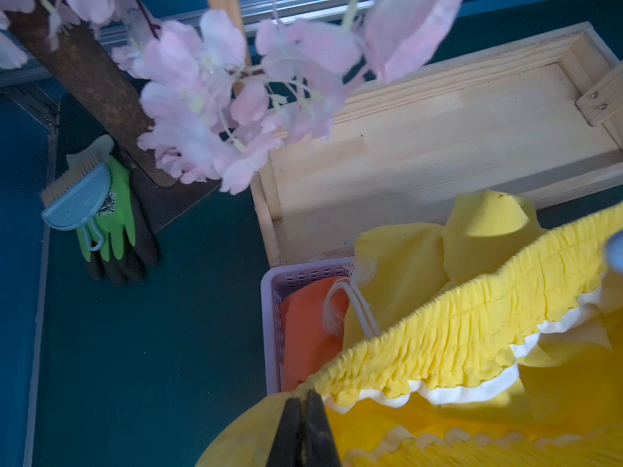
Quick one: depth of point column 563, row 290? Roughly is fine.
0.18 metres.
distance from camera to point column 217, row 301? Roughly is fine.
Around 0.35 metres.
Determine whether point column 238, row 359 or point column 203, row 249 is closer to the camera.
That would be point column 238, row 359.
